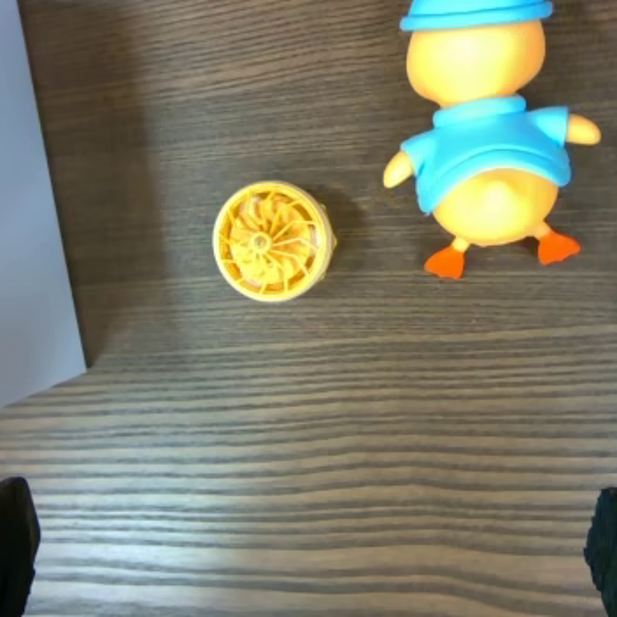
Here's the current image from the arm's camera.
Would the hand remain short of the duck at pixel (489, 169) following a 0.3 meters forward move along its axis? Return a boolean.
False
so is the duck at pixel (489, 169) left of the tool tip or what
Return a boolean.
False
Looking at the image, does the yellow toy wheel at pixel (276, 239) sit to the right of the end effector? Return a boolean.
False
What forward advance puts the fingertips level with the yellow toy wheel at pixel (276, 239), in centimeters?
15.8 centimeters forward.
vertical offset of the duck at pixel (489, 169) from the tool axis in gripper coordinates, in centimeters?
3.1 centimeters up.
